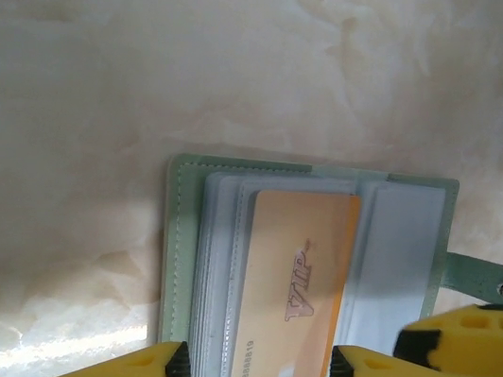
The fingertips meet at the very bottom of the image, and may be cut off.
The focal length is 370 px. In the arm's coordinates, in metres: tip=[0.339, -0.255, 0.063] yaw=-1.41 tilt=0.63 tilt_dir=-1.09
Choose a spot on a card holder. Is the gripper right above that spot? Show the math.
Card holder: at (181, 252)
Going straight down, the gripper lands at: (191, 300)
Gap right in the picture ≈ -0.001 m
Gap up in the picture ≈ 0.015 m
Picture right, in the arm's axes = (cos(yaw), sin(yaw)) = (cos(-1.41), sin(-1.41)) = (0.160, -0.987)
Picture up, in the arm's axes = (-sin(yaw), cos(yaw)) = (0.987, 0.160)
Move = gap right × picture right + gap up × picture up = -0.001 × (0.160, -0.987) + 0.015 × (0.987, 0.160) = (0.015, 0.003) m
Goal = tip + move = (0.339, -0.255) + (0.015, 0.003) = (0.354, -0.252) m
Distance to move = √(0.015² + 0.003²) = 0.015 m
Lined up (within 0.02 m)? 0.015 < 0.02, so yes
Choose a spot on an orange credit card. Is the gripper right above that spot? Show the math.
Orange credit card: at (297, 290)
Going straight down, the gripper lands at: (191, 300)
Gap right in the picture ≈ 0.041 m
Gap up in the picture ≈ -0.005 m (as if seen from straight overhead; perspective puts the point's pixel above the landing spot)
Picture right, in the arm's axes = (cos(yaw), sin(yaw)) = (cos(-1.41), sin(-1.41)) = (0.160, -0.987)
Picture up, in the arm's axes = (-sin(yaw), cos(yaw)) = (0.987, 0.160)
Move = gap right × picture right + gap up × picture up = 0.041 × (0.160, -0.987) + (-0.005) × (0.987, 0.160) = (0.002, -0.041) m
Goal = tip + move = (0.339, -0.255) + (0.002, -0.041) = (0.341, -0.296) m
Distance to move = √(0.002² + (-0.041)²) = 0.041 m
Lined up (within 0.02 m)? 0.041 ≥ 0.02, so no
